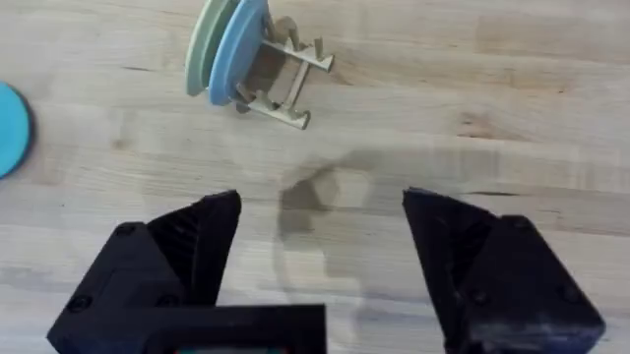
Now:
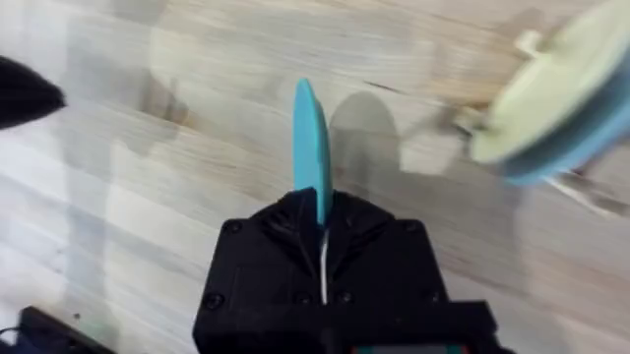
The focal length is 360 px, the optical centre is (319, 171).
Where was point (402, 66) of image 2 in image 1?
[149, 50]
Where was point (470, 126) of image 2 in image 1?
hidden
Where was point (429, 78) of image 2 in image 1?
[171, 56]
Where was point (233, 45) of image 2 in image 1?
[1, 55]
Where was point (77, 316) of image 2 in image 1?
out of view
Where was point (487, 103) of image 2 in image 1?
hidden
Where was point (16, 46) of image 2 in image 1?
out of view
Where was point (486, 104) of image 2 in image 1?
hidden
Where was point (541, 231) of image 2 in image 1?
[274, 151]
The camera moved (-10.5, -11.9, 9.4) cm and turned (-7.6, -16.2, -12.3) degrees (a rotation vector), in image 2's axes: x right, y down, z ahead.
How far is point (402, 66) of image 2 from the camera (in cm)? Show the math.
In image 1: (149, 50)
Lens distortion: small
Without the rotation = (149, 50) rotated by (7.6, 16.2, 12.3) degrees = (288, -17)
Parallax in x = 288 - 402 = -114 px
Pixels from centre = 288 - 319 = -31 px
Depth = (focal length * move right - pixels from centre * move ahead) / parallax = (360 * (-10.5) - (-31) * 9.4) / (-114) = (-3780 - (-291.4)) / (-114) = -3488.6 / (-114) = 30.6 cm
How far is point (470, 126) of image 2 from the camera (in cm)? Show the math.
In image 1: hidden, so can't triangulate
Estimated depth ≈ 27.9 cm
